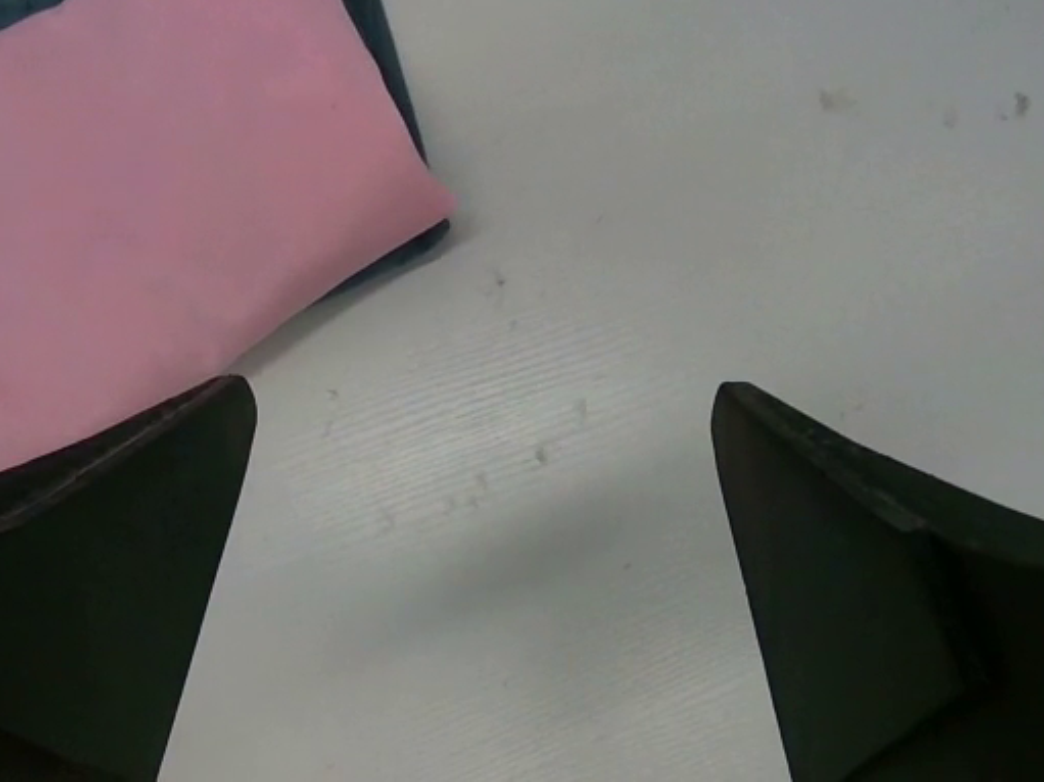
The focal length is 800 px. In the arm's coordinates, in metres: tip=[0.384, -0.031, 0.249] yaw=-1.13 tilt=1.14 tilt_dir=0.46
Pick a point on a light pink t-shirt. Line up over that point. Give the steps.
Light pink t-shirt: at (125, 180)
Going straight down, the gripper lands at: (515, 465)
Offset right in the picture: about -0.173 m
Offset up in the picture: about 0.119 m
Picture right, in the arm's axes = (cos(yaw), sin(yaw)) = (cos(-1.13), sin(-1.13)) = (0.427, -0.904)
Picture up, in the arm's axes = (-sin(yaw), cos(yaw)) = (0.904, 0.427)
Move = offset right * picture right + offset up * picture up = -0.173 * (0.427, -0.904) + 0.119 * (0.904, 0.427) = (0.034, 0.207) m
Goal = tip + move = (0.384, -0.031) + (0.034, 0.207) = (0.418, 0.176) m
Distance to move = sqrt(0.034^2 + 0.207^2) = 0.210 m
Lined up already (within 0.02 m)? 0.210 >= 0.02, so no
